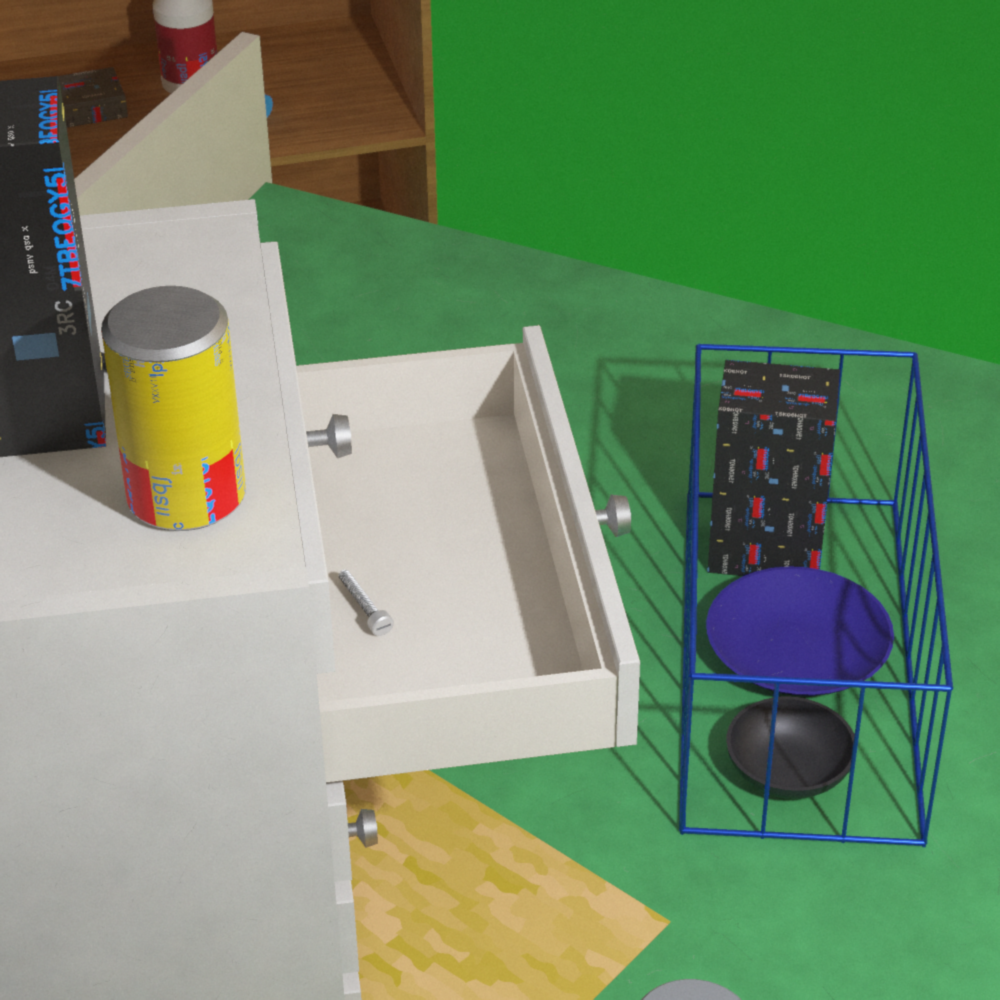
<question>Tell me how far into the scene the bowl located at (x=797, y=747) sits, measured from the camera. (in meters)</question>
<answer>1.73 meters</answer>
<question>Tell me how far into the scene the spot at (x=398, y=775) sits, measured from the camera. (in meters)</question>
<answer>1.72 meters</answer>
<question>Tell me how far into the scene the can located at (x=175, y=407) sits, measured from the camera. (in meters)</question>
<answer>1.17 meters</answer>
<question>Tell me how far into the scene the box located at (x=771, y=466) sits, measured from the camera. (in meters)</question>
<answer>1.81 meters</answer>
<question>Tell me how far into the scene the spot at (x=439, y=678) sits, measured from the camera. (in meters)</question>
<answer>1.39 meters</answer>
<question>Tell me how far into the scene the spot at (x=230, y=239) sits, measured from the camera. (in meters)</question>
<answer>1.45 meters</answer>
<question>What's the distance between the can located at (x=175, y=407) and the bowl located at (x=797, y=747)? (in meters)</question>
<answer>0.72 meters</answer>
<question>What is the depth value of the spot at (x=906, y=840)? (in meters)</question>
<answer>1.66 meters</answer>
